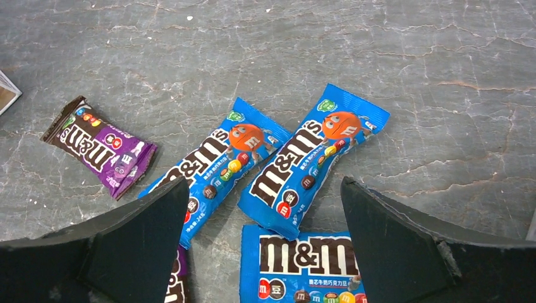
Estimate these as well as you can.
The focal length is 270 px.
Query: Which way, left or right, would the glossy purple-brown candy packet @ column 112, row 153 travel in the picture if someone kicked it straight at the blue packet @ column 345, row 119?
Result: right
Query: If this photo were rotated 180 degrees, would the glossy purple-brown candy packet @ column 112, row 153 end up left of centre?
Result: no
